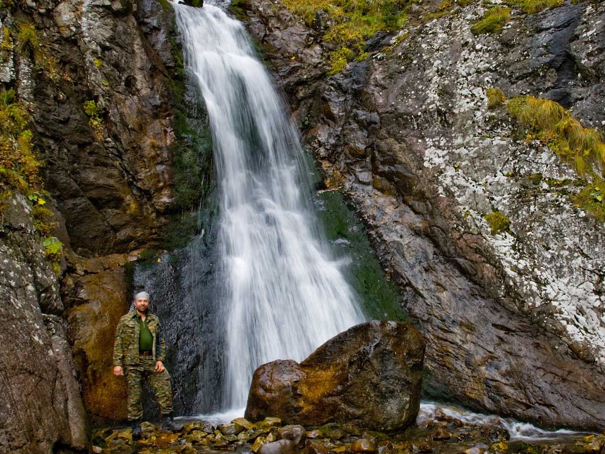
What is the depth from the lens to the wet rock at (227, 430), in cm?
536.7
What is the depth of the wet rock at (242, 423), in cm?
548.4
